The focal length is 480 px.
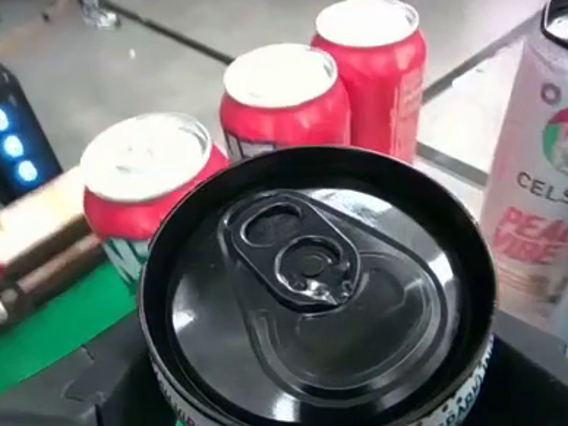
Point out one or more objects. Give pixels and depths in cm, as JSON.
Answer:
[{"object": "dark lid", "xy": [321, 283], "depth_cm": 7.4}]

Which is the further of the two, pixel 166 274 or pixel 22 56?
pixel 22 56

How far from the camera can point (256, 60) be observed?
0.24 meters

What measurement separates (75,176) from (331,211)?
24.36 inches

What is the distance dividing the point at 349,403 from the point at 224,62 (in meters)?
2.63

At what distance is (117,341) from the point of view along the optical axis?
0.07 m

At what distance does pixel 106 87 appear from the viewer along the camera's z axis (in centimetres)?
249.6

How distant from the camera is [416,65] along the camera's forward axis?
255 millimetres

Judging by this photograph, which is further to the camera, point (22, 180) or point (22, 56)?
point (22, 56)

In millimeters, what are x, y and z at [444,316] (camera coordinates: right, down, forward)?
(25, 16, 73)

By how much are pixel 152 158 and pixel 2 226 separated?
0.49 metres

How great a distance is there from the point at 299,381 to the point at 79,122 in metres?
2.48

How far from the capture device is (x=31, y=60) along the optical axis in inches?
110.82

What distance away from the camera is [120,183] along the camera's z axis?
7.21 inches

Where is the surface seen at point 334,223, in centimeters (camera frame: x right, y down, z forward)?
(0.9, 0.2, 8.4)

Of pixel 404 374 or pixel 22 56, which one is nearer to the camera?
pixel 404 374

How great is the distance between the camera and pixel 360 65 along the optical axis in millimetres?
244

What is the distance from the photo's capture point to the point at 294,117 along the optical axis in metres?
0.21
